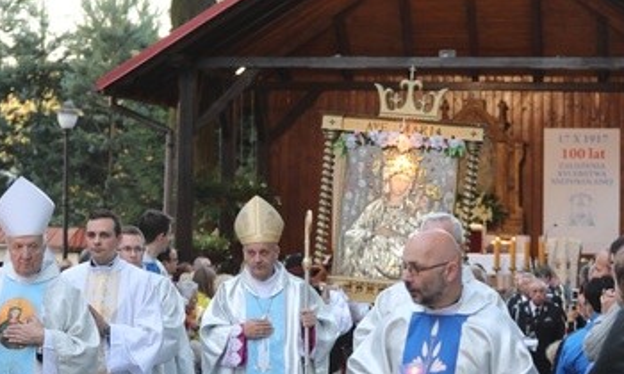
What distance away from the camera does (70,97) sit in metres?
50.1

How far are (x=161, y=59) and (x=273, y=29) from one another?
2.10m

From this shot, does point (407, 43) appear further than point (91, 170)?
No

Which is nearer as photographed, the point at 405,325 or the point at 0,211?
the point at 405,325

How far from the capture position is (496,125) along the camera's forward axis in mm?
27116

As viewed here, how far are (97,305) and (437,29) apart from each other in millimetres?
16153

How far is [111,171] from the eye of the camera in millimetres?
50373

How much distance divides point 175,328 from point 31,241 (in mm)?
2059

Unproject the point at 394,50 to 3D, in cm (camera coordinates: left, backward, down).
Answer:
(-119, -2779, -196)

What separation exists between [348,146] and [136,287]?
24.2 feet

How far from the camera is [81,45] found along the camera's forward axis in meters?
52.0

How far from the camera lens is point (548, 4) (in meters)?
25.5

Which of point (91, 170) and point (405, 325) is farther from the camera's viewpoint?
point (91, 170)

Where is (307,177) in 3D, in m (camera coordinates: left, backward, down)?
(0.07, -28.08, -0.14)

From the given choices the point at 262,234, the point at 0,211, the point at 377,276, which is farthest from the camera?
the point at 377,276

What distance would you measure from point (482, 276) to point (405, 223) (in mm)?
5266

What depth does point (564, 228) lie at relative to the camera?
27202 millimetres

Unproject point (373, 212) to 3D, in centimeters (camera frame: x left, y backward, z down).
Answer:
(-59, -1849, 25)

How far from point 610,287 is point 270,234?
322cm

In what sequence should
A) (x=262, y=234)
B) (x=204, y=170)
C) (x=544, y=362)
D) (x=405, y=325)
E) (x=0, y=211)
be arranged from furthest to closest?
1. (x=204, y=170)
2. (x=544, y=362)
3. (x=262, y=234)
4. (x=0, y=211)
5. (x=405, y=325)

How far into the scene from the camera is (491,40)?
2738 centimetres

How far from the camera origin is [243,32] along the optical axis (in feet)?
79.2

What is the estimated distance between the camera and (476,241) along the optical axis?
23.8m
